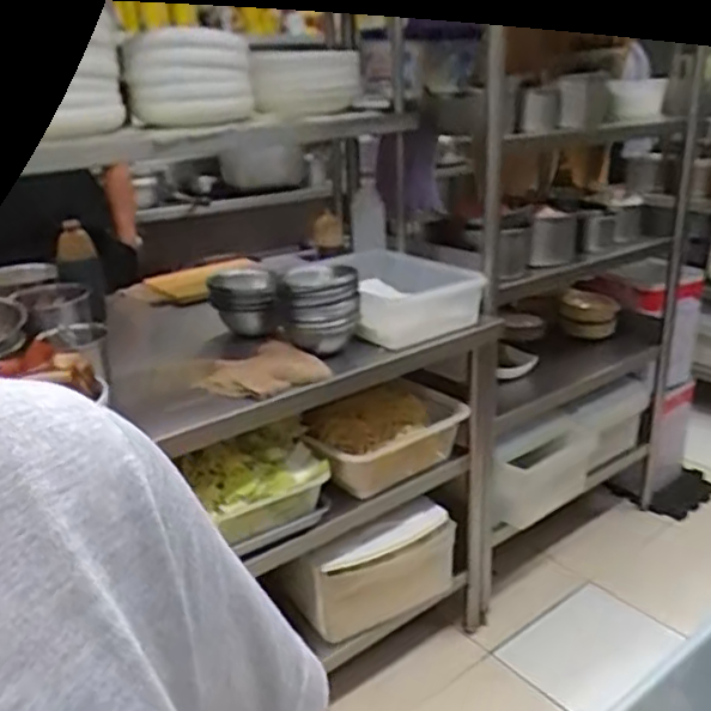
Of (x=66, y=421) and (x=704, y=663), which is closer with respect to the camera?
(x=66, y=421)

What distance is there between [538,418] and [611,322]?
1.487 ft

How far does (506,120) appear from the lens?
1.30m

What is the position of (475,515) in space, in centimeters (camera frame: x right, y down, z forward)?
(28.6, 38.0, 173.7)

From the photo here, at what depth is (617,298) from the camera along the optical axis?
2.17 metres

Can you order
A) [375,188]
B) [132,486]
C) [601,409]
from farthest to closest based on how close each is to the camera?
[601,409], [375,188], [132,486]

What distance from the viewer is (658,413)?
7.205ft

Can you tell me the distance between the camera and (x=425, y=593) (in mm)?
1669

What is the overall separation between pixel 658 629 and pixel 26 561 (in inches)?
76.28

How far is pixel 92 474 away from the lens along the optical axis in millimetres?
202

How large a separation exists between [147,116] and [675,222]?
162.2 cm

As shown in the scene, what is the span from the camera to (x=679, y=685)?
929 mm

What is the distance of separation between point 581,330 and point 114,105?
4.630 feet

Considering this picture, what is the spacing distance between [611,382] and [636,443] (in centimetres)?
43.0

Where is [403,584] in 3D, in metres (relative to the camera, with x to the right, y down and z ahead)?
(0.109, 0.516, 1.643)

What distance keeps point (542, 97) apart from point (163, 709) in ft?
4.46

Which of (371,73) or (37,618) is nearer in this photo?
(37,618)

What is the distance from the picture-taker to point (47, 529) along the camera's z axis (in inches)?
7.24

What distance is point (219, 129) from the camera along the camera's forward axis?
1.21 metres

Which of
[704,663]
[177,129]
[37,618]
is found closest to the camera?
[37,618]

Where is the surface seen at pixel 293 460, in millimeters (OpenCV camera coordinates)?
(-114, 193, 1346)

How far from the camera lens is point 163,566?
0.20 metres

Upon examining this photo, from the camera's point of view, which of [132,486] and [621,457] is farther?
[621,457]
